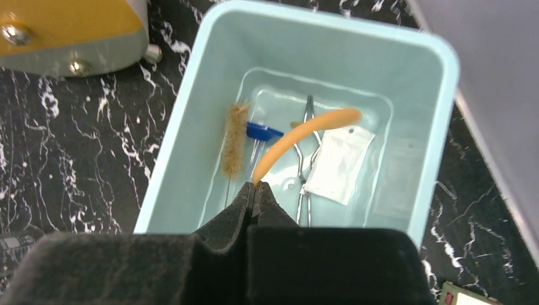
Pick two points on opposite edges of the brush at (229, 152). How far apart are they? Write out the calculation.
Physical size ~ 2.5 cm
Edge pixels: (222, 152), (243, 154)
Size in pixels = sqrt((243 - 222)**2 + (154 - 152)**2) = 21 px
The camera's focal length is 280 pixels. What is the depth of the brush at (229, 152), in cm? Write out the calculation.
Depth = focal length * physical size / size in pixels = 280 * 2.5 / 21 = 33.3 cm
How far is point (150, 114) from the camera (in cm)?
39.3
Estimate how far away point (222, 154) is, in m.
0.33
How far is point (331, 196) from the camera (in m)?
0.34
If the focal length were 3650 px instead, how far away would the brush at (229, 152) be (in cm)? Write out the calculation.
Depth = focal length * physical size / size in pixels = 3650 * 2.5 / 21 = 434.5 cm
